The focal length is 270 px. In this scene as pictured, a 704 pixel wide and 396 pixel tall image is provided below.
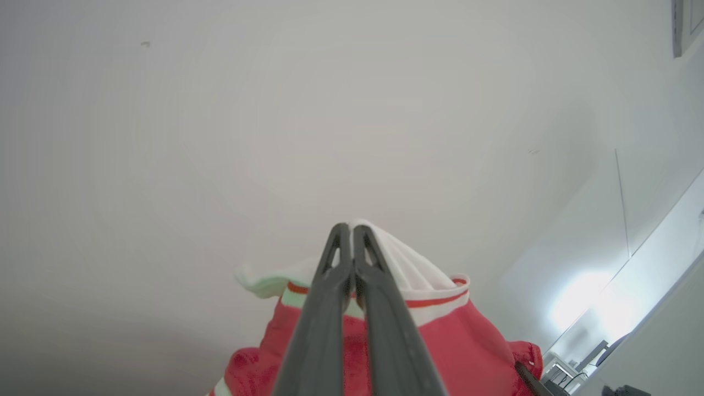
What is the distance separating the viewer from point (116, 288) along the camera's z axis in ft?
1.081

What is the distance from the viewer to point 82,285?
315 millimetres

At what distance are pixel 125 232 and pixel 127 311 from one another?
0.383 ft

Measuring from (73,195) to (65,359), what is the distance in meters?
0.239

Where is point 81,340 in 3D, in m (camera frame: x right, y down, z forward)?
(-0.351, 0.204, 0.333)

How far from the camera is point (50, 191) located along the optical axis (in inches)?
10.83

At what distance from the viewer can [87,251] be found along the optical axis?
305mm

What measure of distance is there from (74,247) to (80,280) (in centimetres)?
4.5

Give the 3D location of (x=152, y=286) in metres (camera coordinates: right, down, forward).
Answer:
(-0.255, 0.131, 0.343)

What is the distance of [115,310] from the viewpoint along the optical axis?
0.337 meters

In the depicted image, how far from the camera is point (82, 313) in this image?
0.324 meters

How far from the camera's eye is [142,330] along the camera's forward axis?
0.358 meters

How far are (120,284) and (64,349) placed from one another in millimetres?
125

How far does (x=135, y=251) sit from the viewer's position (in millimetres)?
323

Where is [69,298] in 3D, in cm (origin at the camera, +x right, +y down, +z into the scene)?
(-34.2, 13.9, 31.4)

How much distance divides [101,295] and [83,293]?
19mm

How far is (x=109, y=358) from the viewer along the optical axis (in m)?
0.354

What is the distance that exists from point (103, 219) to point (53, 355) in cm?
21.5
